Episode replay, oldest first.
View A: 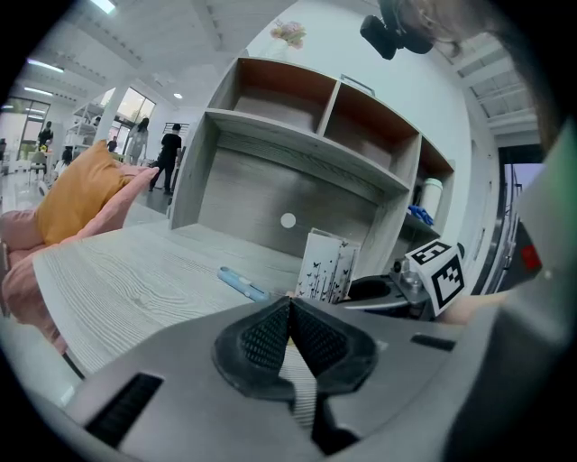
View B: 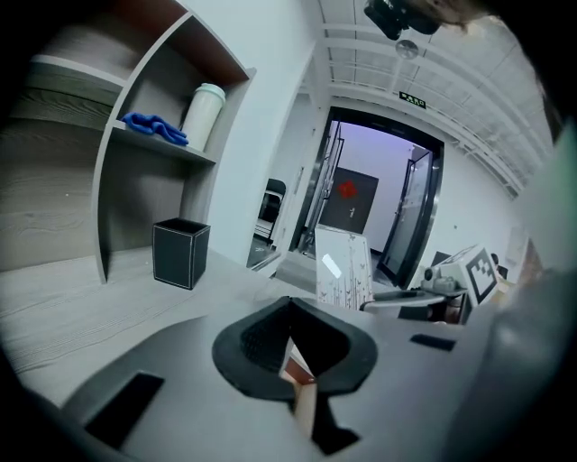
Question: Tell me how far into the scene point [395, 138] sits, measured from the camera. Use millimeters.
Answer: 2869 millimeters

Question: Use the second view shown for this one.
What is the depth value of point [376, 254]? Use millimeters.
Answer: 3633 millimeters

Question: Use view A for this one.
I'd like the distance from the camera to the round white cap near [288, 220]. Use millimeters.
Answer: 449 millimeters

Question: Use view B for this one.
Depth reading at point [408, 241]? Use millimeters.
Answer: 1650 millimeters

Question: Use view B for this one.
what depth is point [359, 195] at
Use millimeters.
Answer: 3724 millimeters

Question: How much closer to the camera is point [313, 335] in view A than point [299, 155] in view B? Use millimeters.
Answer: 1529 millimeters

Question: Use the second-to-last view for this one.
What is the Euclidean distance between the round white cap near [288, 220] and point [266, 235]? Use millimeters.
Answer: 92 millimeters

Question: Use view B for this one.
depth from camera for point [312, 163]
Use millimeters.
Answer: 1608 millimeters

